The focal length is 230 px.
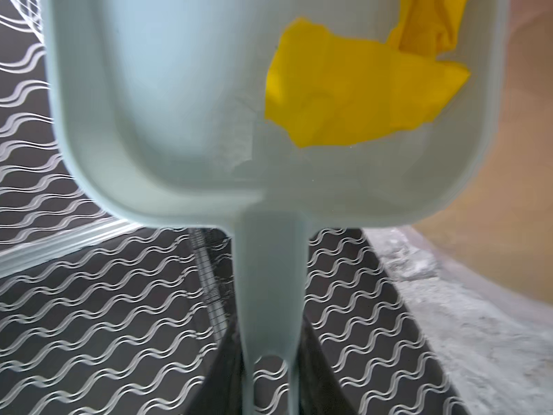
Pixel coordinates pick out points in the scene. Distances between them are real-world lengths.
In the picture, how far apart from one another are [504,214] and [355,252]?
36.2 cm

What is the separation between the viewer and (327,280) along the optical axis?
59.2cm

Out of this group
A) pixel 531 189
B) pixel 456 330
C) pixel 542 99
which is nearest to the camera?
pixel 542 99

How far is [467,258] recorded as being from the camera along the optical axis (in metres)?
0.351

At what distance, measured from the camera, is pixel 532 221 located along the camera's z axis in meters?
0.267

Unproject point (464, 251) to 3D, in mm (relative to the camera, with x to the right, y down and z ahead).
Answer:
(280, 60, 353)

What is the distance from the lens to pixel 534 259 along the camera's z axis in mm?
277

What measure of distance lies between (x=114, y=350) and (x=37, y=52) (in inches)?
19.47

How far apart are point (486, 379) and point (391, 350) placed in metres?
0.173

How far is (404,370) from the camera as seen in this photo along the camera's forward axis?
0.529m

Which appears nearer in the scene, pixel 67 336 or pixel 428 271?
pixel 428 271

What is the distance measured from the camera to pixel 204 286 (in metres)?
0.548

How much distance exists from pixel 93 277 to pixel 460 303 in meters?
0.734

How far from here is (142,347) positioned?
1.596ft

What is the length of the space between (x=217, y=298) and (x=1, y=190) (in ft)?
1.436

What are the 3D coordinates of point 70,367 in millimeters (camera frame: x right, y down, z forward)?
(-400, 288, 460)

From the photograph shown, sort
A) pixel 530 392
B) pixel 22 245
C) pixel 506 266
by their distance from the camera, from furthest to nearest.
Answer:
pixel 22 245 → pixel 530 392 → pixel 506 266

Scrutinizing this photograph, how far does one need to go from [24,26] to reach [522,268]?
650 millimetres

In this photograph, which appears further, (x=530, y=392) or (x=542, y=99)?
(x=530, y=392)

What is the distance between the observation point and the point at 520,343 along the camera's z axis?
32.5cm

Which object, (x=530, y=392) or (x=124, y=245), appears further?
(x=124, y=245)

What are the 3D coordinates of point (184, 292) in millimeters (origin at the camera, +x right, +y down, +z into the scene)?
(-212, 181, 540)

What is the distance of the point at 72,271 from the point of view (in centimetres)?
53.5
